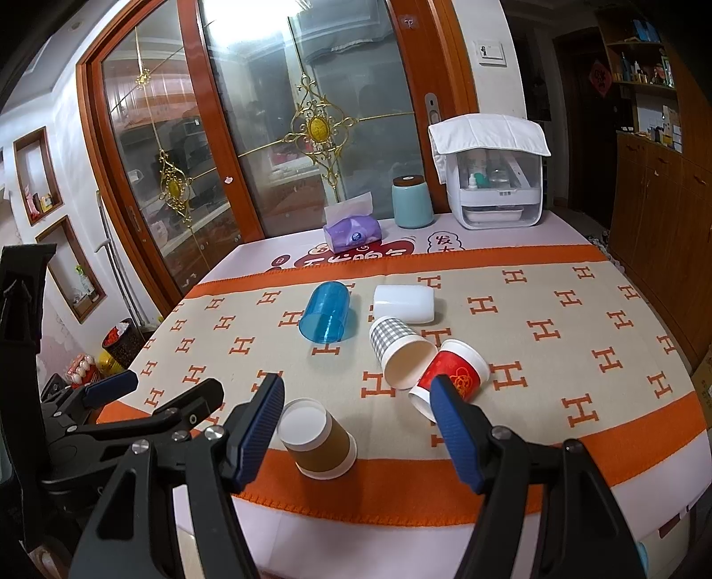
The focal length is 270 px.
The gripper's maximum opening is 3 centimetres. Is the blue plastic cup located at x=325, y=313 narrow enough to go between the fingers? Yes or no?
No.

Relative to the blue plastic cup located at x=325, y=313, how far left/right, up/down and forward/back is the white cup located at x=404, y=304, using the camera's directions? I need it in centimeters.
right: 11.6; up: 1.3; back: 1.0

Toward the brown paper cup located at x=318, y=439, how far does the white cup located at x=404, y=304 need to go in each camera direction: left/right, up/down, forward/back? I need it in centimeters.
left: 10.3; down: 12.1; back: 17.6

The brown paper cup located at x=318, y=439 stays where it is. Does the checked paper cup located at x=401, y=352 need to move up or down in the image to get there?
down

